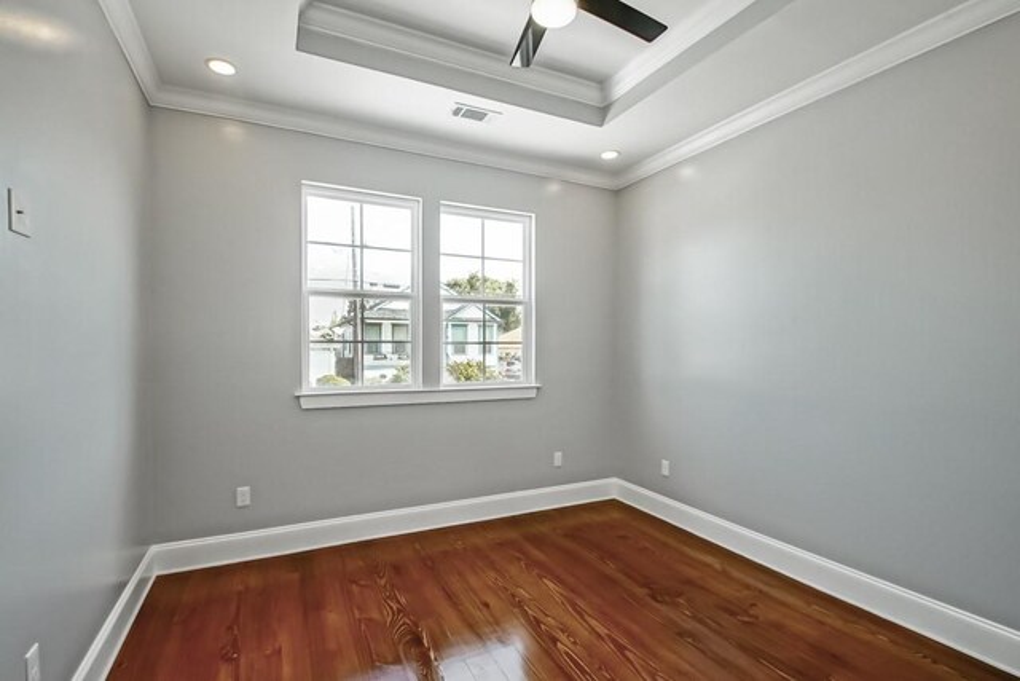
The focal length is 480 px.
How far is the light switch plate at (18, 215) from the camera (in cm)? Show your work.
Edges: (15, 189), (17, 235)
True size: about 12.1 cm
Apparent size = sqrt((17 - 15)^2 + (235 - 189)^2) = 46 px
Depth = focal length * true size / apparent size = 480 * 12.1 / 46 = 126.3 cm
